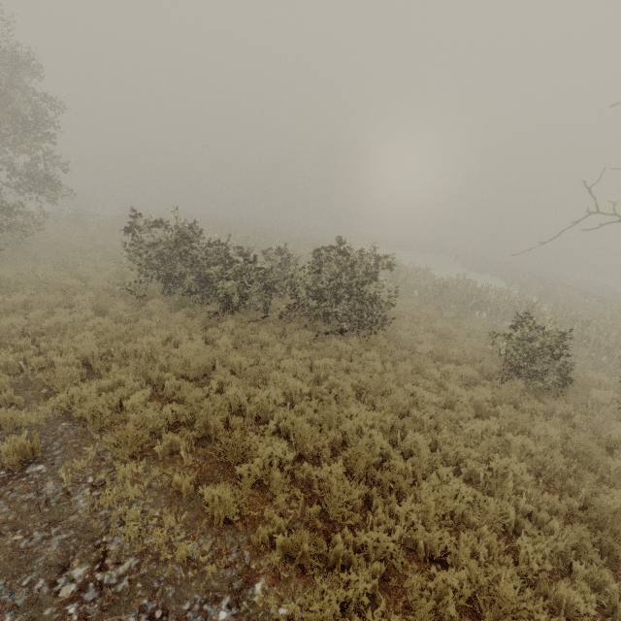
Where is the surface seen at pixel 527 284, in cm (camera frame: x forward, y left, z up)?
(2719, -1899, 225)

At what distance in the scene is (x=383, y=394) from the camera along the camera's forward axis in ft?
27.7

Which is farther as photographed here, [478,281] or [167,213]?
[167,213]

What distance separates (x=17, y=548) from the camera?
12.8 ft

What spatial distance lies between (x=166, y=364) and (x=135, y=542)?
14.0 ft

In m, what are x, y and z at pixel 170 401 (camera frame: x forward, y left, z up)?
(7.01, 3.16, -2.05)

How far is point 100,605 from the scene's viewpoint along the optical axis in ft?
11.4

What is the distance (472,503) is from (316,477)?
2689mm

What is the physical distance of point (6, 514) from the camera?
4.25m

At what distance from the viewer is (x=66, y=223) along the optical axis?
88.3ft

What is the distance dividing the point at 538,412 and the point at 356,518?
6.38 meters

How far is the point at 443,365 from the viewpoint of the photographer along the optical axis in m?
10.1

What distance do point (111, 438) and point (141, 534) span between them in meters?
1.71

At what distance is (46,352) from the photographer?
8.16 meters

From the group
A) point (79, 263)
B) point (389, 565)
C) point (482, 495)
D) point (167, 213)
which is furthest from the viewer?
point (167, 213)

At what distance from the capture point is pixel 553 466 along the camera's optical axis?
20.0 feet

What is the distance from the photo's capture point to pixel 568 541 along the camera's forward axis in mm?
4609

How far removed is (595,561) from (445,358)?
604 centimetres

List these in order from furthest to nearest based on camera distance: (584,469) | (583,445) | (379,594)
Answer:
1. (583,445)
2. (584,469)
3. (379,594)

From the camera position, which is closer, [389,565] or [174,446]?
[389,565]

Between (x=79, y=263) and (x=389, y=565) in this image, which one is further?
(x=79, y=263)

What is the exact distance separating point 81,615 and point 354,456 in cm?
415
